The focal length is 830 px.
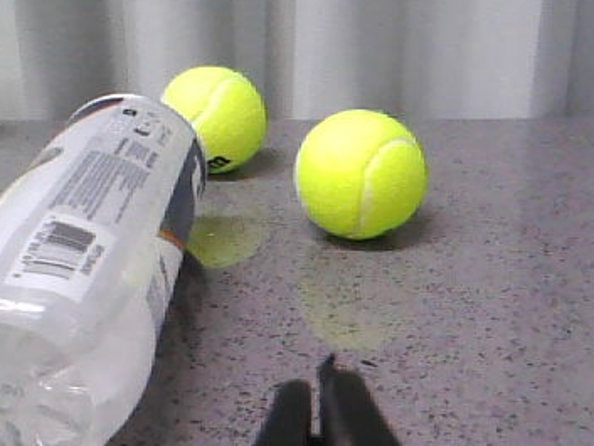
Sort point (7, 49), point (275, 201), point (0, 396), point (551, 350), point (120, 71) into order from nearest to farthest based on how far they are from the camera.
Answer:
point (0, 396) → point (551, 350) → point (275, 201) → point (7, 49) → point (120, 71)

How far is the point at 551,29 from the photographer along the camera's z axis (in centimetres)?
63.7

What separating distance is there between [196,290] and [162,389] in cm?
7.8

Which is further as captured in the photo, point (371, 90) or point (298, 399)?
point (371, 90)

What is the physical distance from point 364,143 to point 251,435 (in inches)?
6.74

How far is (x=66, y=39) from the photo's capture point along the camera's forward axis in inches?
25.62

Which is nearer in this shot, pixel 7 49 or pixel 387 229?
pixel 387 229

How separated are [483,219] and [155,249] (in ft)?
0.74

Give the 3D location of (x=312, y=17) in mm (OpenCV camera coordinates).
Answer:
(12, -158, 637)

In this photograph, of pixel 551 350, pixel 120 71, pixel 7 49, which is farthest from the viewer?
pixel 120 71

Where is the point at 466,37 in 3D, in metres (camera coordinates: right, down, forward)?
(0.134, -0.146, 0.651)

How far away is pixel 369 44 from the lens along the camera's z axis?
65.1cm

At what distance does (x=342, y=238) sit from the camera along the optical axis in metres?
0.43

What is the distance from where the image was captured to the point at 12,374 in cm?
23.4

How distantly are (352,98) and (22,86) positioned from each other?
25.6 cm

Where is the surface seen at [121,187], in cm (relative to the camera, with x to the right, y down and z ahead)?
(-6.3, -1.3, 30.1)

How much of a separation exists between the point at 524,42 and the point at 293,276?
1.137ft

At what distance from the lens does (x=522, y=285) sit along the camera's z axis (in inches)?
15.06

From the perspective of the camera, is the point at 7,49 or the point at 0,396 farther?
the point at 7,49

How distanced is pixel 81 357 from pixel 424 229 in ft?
0.81

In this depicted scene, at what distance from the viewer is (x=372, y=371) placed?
314 millimetres

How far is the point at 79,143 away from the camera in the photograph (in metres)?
0.32

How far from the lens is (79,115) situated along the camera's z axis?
364mm
